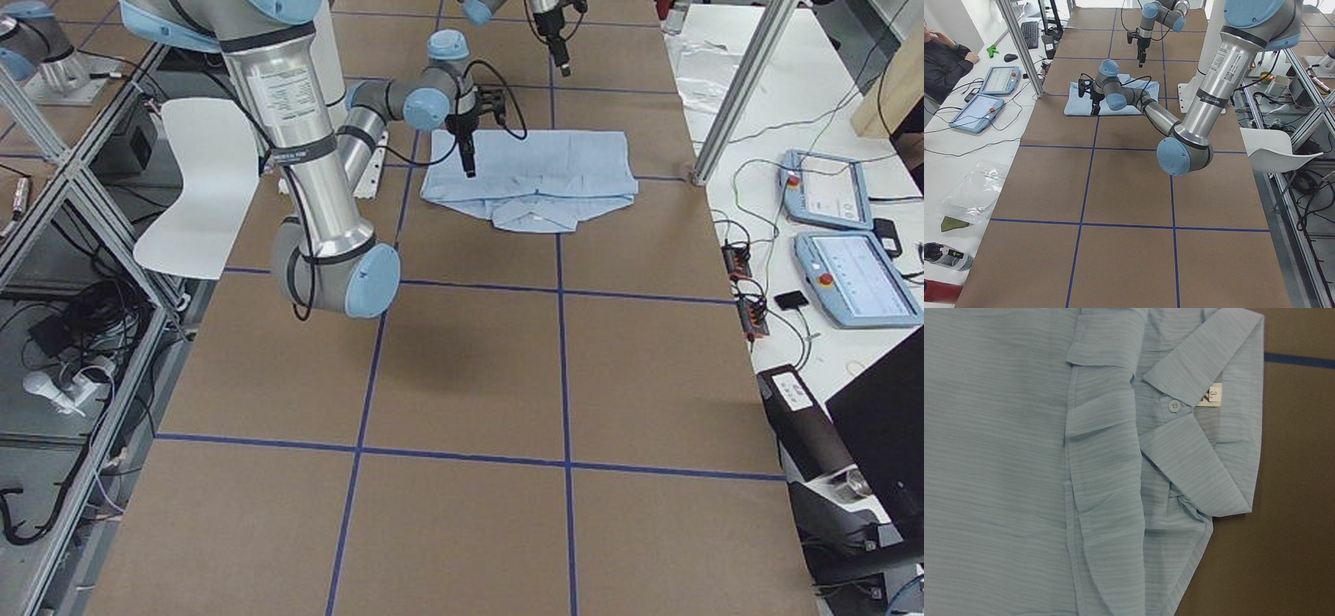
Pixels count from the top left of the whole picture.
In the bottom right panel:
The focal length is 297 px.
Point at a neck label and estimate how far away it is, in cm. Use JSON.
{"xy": [1210, 394], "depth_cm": 29.6}
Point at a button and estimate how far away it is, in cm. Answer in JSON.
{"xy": [1174, 406], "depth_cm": 29.4}
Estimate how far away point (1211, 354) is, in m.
0.301
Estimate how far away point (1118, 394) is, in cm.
29.2
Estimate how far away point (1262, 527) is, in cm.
27.4
